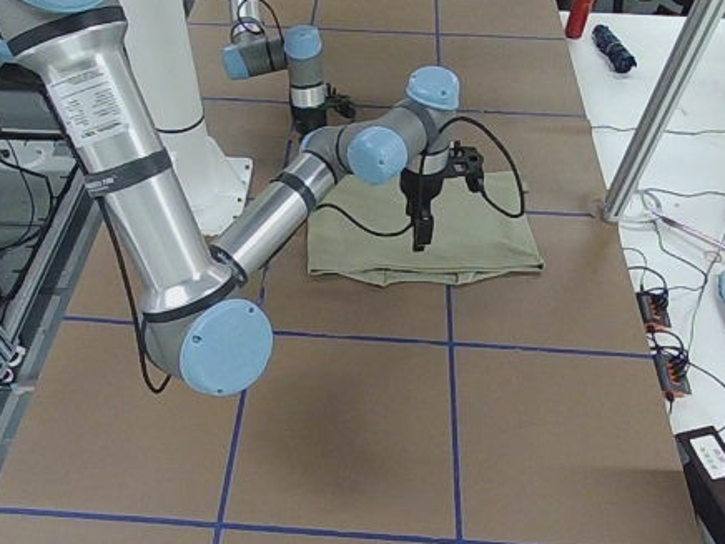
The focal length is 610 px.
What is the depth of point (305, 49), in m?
1.273
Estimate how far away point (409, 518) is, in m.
1.031
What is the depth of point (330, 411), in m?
1.148
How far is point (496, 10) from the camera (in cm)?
203.7
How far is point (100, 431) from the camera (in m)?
1.123
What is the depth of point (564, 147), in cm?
161.4
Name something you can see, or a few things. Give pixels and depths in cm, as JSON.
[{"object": "folded dark blue umbrella", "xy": [606, 40], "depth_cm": 204.3}]
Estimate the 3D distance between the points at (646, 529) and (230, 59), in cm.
126.2
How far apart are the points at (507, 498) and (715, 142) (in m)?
1.394
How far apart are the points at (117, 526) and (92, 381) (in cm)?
30.3
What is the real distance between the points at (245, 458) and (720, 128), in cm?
172.5
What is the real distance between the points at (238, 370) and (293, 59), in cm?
85.3
